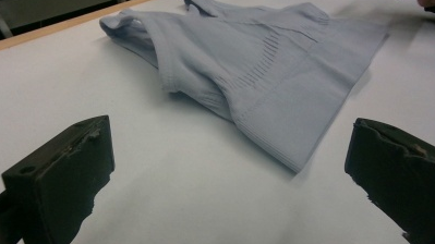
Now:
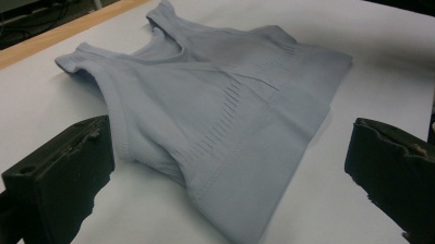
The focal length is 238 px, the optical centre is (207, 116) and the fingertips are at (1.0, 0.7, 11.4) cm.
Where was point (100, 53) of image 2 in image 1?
[143, 11]
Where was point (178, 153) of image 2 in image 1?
[222, 79]
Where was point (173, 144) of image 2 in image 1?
[217, 72]
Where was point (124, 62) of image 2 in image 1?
[168, 14]
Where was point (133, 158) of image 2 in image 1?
[176, 87]
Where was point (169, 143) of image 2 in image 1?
[213, 70]
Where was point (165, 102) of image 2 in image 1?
[206, 44]
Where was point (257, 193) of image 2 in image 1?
[300, 124]
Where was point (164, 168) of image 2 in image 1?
[206, 98]
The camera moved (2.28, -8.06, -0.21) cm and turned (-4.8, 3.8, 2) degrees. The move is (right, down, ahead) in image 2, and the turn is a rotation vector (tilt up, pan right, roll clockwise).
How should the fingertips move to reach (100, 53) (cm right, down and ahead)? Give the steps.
Same point in image 1: (143, 11)
Lens distortion: small
With the camera's turn undone = (143, 11) rotated by (4.8, -3.8, -2) degrees = (118, -14)
Shift in y = -14 - 53 = -67 px
Pixels from centre = -14 - 116 = -130 px
Depth = (focal length × move down - pixels from centre × move ahead) / shift = (238 × (-8.06) - (-130) × (-0.21)) / (-67) = (-1918.28 - 27.3) / (-67) = -1945.58 / (-67) = 29.0 cm
Right of the camera = (x - centre x) × depth / focal length = (100 - 207) × 29.0 / 238 = -13.0 cm
Down from the camera = (y - centre y) × depth / focal length = (53 - 116) × 29.0 / 238 = -7.7 cm
Offset = (right, down, depth) - fingertips = (-13.0, -7.7, 29.0) - (1.0, 0.7, 11.4) = (-14.0, -8.4, 17.6) cm
Between the fingers? no
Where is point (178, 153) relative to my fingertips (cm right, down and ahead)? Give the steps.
Same point in image 1: (222, 79)
Lens distortion: small
With the camera's turn undone = (222, 79) rotated by (4.8, -3.8, -2) degrees = (205, 58)
Shift in y = 58 - 153 = -95 px
Pixels from centre = 58 - 116 = -58 px
Depth = (focal length × move down - pixels from centre × move ahead) / shift = (238 × (-8.06) - (-58) × (-0.21)) / (-95) = (-1918.28 - 12.18) / (-95) = -1930.46 / (-95) = 20.3 cm
Right of the camera = (x - centre x) × depth / focal length = (178 - 207) × 20.3 / 238 = -2.5 cm
Down from the camera = (y - centre y) × depth / focal length = (153 - 116) × 20.3 / 238 = 3.2 cm
Offset = (right, down, depth) - fingertips = (-2.5, 3.2, 20.3) - (1.0, 0.7, 11.4) = (-3.5, 2.5, 8.9) cm
Between the fingers? no
